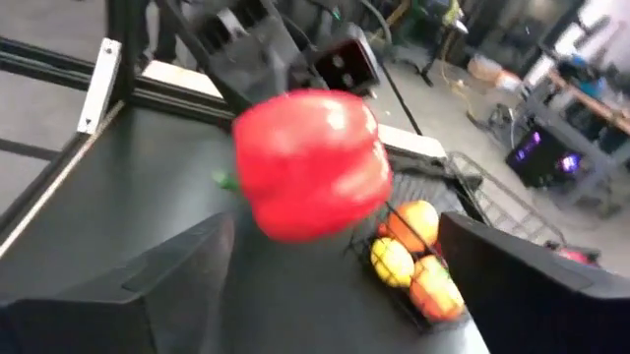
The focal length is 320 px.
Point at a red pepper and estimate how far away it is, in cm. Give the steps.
Position in the image: (313, 166)
Endpoints: (240, 184), (379, 142)
Span in pixels = sqrt((379 - 240)^2 + (184 - 142)^2) = 145 px
Actual span ≈ 7.1 cm
Depth = focal length * actual span / span in pixels = 320 * 7.1 / 145 = 15.7 cm
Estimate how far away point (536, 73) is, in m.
4.893
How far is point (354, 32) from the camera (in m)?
0.269
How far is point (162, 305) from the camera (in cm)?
6.5
